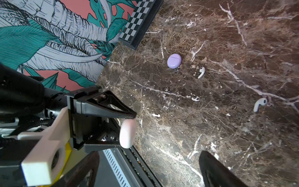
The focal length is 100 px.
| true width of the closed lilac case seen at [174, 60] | 4.8 cm |
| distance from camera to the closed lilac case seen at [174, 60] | 35.8 cm |
